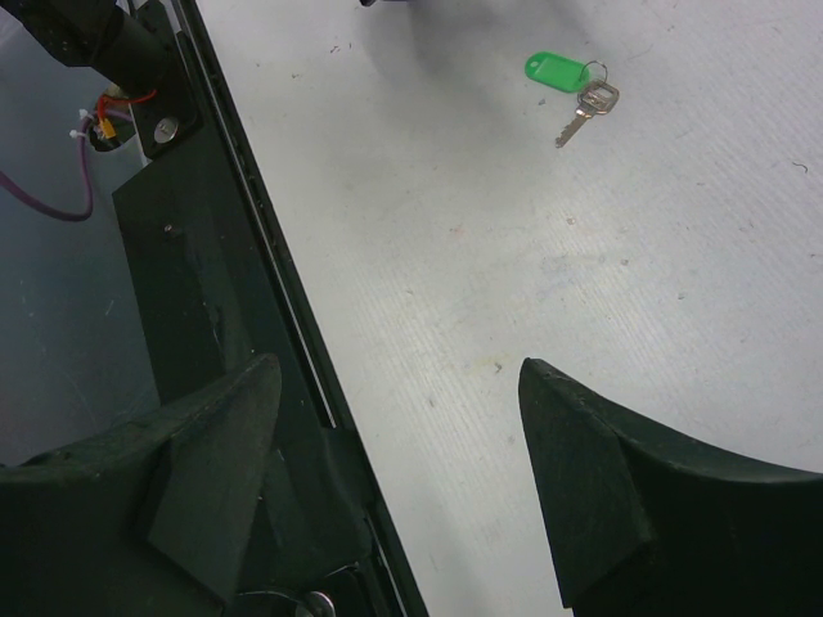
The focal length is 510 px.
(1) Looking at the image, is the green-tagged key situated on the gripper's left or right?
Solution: right
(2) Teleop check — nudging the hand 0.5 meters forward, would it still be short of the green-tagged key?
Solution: no
